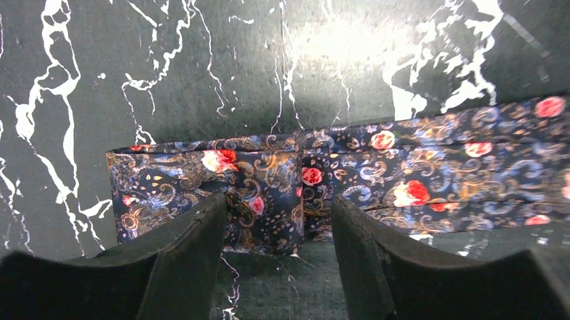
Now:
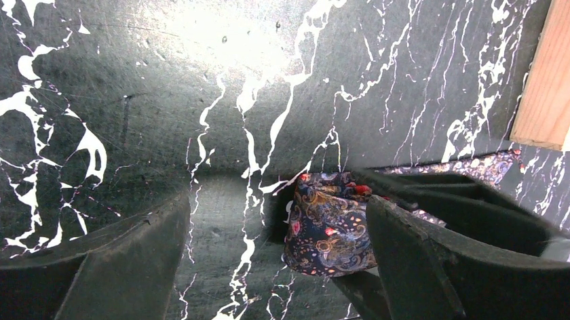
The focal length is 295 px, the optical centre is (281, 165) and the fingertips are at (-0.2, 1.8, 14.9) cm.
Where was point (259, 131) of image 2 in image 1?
[53, 154]
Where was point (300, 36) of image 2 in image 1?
[48, 41]
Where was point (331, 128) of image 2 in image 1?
[137, 129]
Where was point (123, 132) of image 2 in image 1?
out of view
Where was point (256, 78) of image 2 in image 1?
[25, 103]
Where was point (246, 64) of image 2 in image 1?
[9, 94]
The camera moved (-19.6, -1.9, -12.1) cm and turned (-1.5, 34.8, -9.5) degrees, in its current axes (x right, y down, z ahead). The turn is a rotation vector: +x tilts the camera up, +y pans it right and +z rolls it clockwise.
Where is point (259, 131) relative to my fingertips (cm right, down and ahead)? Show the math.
Same point in image 1: (53, 154)
Lens distortion: small
Without the rotation = (53, 154) rotated by (1.5, -34.8, 9.5) degrees = (-635, -8)
Parallax in x = -635 - 259 = -894 px
Pixels from centre = -635 - 281 = -916 px
Depth = (focal length × move right - pixels from centre × move ahead) / parallax = (295 × (-19.6) - (-916) × (-12.1)) / (-894) = (-5782 - 11083.6) / (-894) = -16865.6 / (-894) = 18.9 cm
Right of the camera = (x - centre x) × depth / focal length = (259 - 281) × 18.9 / 295 = -1.4 cm
Down from the camera = (y - centre y) × depth / focal length = (131 - 165) × 18.9 / 295 = -2.2 cm
Offset = (right, down, depth) - fingertips = (-1.4, -2.2, 18.9) - (-0.2, 1.8, 14.9) = (-1.2, -4.0, 4.0) cm
Is that point where the fingertips would close? no
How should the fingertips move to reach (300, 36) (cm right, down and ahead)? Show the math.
Same point in image 1: (48, 41)
Lens distortion: small
Without the rotation = (48, 41) rotated by (1.5, -34.8, 9.5) degrees = (-598, -303)
Parallax in x = -598 - 300 = -898 px
Pixels from centre = -598 - 281 = -879 px
Depth = (focal length × move right - pixels from centre × move ahead) / parallax = (295 × (-19.6) - (-879) × (-12.1)) / (-898) = (-5782 - 10635.9) / (-898) = -16417.9 / (-898) = 18.3 cm
Right of the camera = (x - centre x) × depth / focal length = (300 - 281) × 18.3 / 295 = 1.2 cm
Down from the camera = (y - centre y) × depth / focal length = (36 - 165) × 18.3 / 295 = -8.0 cm
Offset = (right, down, depth) - fingertips = (1.2, -8.0, 18.3) - (-0.2, 1.8, 14.9) = (1.4, -9.8, 3.4) cm
Is that point where the fingertips would close? no
